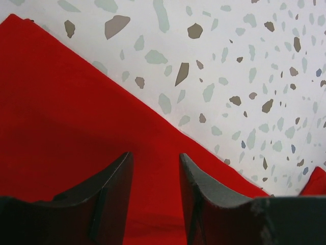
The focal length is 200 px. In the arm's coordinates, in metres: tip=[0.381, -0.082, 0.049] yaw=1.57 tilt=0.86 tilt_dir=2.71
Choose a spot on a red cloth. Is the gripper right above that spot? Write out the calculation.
Red cloth: at (76, 132)
Going straight down, the gripper lands at: (139, 148)
Gap right in the picture ≈ -0.052 m
Gap up in the picture ≈ 0.017 m
Picture right, in the arm's axes = (cos(yaw), sin(yaw)) = (cos(1.57), sin(1.57)) = (0.001, 1.000)
Picture up, in the arm's axes = (-sin(yaw), cos(yaw)) = (-1.000, 0.001)
Move = gap right × picture right + gap up × picture up = -0.052 × (0.001, 1.000) + 0.017 × (-1.000, 0.001) = (-0.017, -0.052) m
Target = tip + move = (0.381, -0.082) + (-0.017, -0.052) = (0.364, -0.134) m
Length of the move = √((-0.017)² + (-0.052)²) = 0.055 m
Lined up (within 0.02 m)? 0.055 ≥ 0.02, so no
